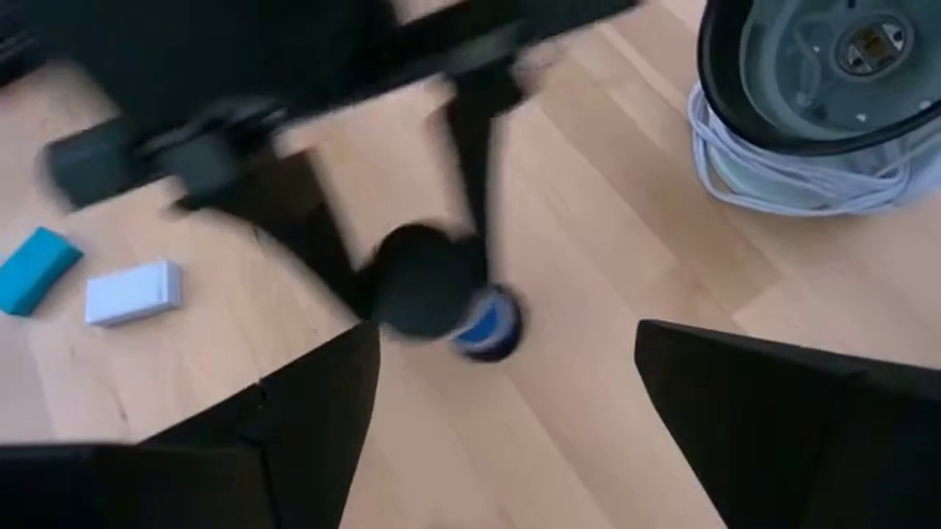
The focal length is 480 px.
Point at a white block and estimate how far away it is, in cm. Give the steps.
Pixel: (128, 294)
Endpoints: (85, 305), (179, 282)
Apparent span = sqrt((179 - 85)**2 + (305 - 282)**2) = 97 px
Actual span ~ 6.8 cm
Distance = focal length * actual span / apparent span = 480 * 6.8 / 97 = 33.6 cm
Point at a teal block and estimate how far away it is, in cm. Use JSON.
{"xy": [47, 256], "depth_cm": 36.0}
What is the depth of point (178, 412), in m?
0.33
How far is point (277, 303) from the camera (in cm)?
34.6
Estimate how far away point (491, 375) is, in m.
0.31
